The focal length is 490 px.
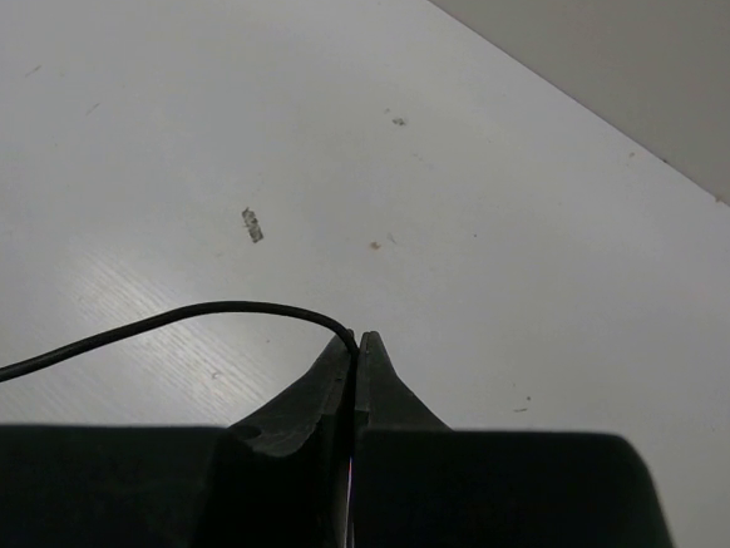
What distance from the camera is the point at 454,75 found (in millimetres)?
483

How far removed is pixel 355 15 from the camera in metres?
0.495

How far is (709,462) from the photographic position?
1.244 feet

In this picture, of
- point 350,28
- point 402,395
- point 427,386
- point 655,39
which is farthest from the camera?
point 350,28

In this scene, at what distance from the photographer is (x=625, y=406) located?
387 millimetres

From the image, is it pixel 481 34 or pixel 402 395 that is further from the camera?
pixel 481 34

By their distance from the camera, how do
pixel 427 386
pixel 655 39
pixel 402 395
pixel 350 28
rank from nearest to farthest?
pixel 402 395
pixel 427 386
pixel 655 39
pixel 350 28

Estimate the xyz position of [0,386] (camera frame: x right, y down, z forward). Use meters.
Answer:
(-0.251, 0.078, 0.341)

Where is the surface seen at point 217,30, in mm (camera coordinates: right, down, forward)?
(-139, -230, 467)

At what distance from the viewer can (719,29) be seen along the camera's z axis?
1.214 feet

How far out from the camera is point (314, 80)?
46.1 cm

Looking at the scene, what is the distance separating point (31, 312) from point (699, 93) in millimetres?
565

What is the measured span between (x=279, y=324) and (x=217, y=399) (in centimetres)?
7.0

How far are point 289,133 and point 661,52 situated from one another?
327mm

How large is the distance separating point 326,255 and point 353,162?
0.091m

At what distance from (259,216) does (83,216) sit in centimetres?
13.5

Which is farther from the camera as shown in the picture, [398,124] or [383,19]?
[383,19]

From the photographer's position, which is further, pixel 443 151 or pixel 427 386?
pixel 443 151

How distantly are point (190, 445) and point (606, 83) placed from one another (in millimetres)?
528

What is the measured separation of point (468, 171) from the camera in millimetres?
446

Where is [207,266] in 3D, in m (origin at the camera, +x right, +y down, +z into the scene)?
(-0.123, -0.006, 0.387)

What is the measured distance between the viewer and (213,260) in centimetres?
39.0

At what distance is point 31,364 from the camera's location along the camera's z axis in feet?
1.140
